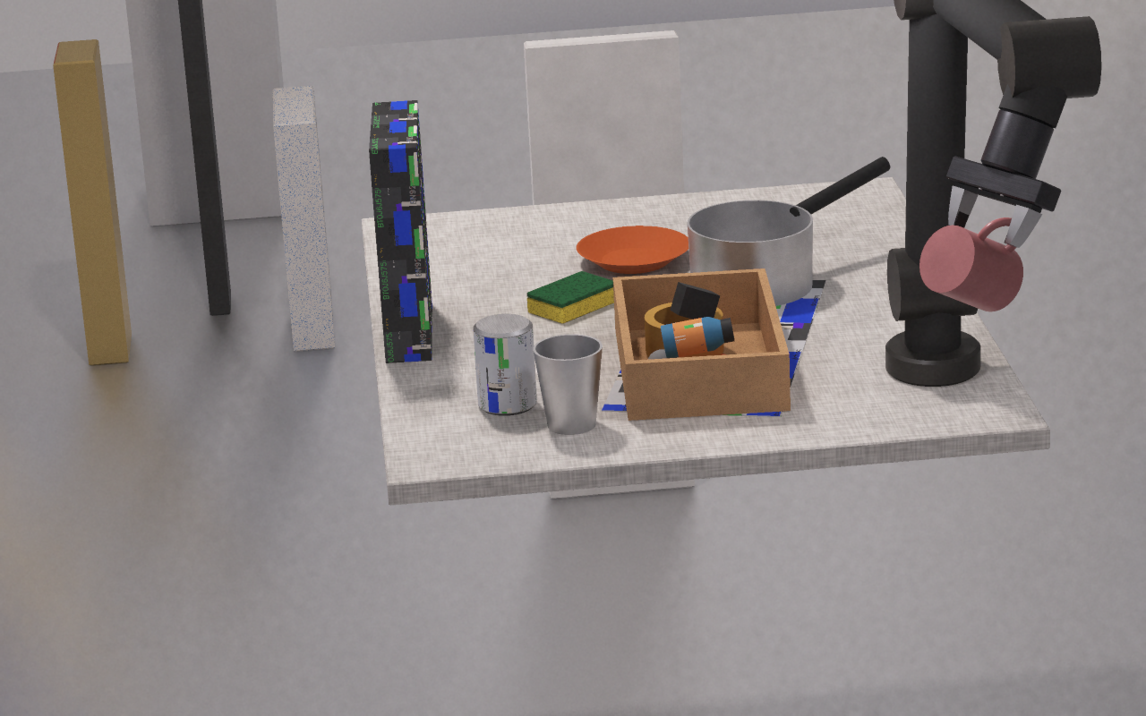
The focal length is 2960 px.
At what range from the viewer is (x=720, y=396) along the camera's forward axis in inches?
142.75

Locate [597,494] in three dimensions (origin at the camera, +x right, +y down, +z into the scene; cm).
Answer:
(4.5, 24.9, 539.8)

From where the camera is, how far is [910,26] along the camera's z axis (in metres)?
3.528

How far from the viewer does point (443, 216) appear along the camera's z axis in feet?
14.332

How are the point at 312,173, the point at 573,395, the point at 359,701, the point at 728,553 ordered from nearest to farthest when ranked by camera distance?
the point at 573,395, the point at 359,701, the point at 728,553, the point at 312,173

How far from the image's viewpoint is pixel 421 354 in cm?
384.4

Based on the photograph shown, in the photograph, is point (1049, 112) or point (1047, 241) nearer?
point (1049, 112)

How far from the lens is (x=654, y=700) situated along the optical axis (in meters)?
4.682

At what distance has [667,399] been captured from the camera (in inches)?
142.71

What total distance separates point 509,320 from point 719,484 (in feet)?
5.938

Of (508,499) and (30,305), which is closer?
(508,499)

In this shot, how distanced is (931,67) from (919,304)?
31.2 cm

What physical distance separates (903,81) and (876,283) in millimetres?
3702

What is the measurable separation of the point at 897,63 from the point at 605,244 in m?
3.752

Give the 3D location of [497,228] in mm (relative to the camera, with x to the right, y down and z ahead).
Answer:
(-110, -188, 4306)

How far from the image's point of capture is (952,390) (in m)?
3.674

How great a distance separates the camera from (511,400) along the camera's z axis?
3657mm
